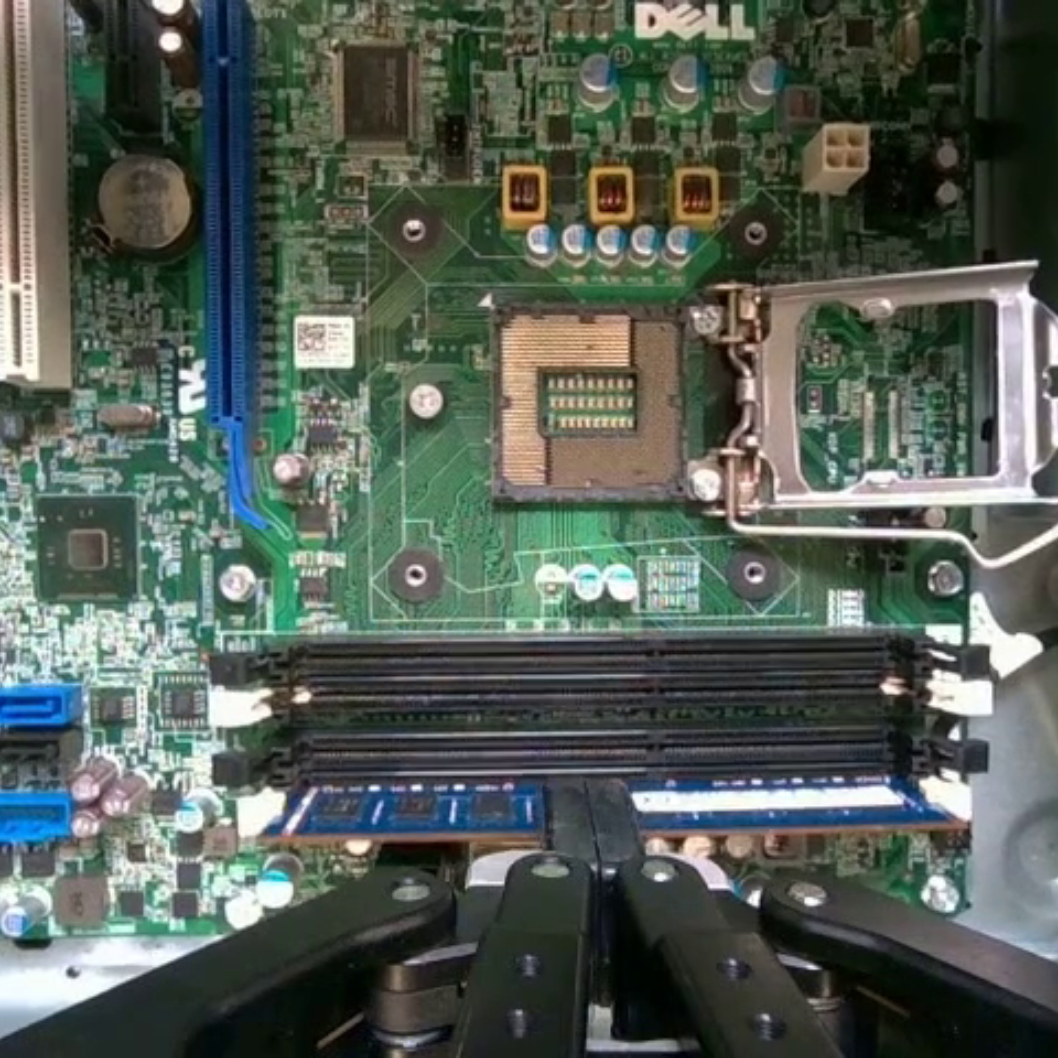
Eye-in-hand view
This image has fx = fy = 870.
1. Give an estimate of the distance between the green motherboard seen at (x=510, y=188) and the small white connector seen at (x=838, y=153).
(A) 0.069 m
(B) 0.031 m
(C) 0.334 m
(D) 0.152 m
A
2. What does the small white connector seen at (x=838, y=153) measure across?
0.013 m
